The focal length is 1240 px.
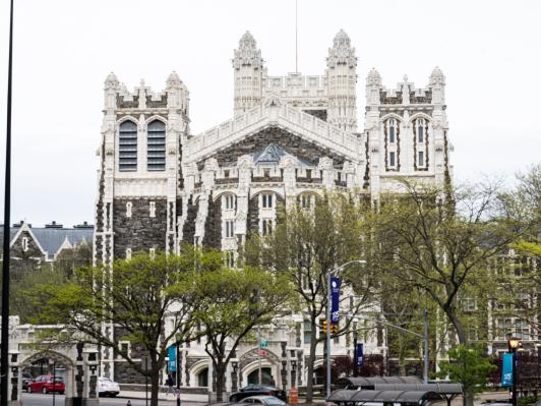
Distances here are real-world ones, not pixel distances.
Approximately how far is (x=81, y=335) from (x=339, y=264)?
52.7ft

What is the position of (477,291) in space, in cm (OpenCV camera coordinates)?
(1179, 504, 7033)

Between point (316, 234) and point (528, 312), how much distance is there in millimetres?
15882

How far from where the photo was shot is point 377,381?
2491 inches

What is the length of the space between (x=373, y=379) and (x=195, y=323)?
10052 mm

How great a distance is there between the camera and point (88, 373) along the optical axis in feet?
229

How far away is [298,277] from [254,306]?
9298 millimetres

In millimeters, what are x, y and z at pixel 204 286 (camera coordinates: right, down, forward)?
(-3507, 4459, 66159)

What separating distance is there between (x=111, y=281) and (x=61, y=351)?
5.83 meters

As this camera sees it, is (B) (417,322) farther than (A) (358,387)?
Yes

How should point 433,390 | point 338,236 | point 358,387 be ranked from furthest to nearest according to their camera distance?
1. point 338,236
2. point 358,387
3. point 433,390

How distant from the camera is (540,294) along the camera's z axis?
68.7 metres

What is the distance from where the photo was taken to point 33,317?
64.0 meters

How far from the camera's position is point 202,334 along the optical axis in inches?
2583

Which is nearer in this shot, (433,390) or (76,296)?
(433,390)

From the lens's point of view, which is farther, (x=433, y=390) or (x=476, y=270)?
(x=476, y=270)

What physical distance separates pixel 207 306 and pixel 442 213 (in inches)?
534

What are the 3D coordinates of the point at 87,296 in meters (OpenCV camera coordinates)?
(-9.48, 4.86, 64.34)

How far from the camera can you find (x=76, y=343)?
6854 centimetres

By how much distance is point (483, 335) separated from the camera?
78.2 meters

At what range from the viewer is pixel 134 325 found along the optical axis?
67069 mm

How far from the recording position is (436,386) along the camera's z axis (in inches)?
2112

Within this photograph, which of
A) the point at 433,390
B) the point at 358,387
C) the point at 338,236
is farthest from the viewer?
the point at 338,236
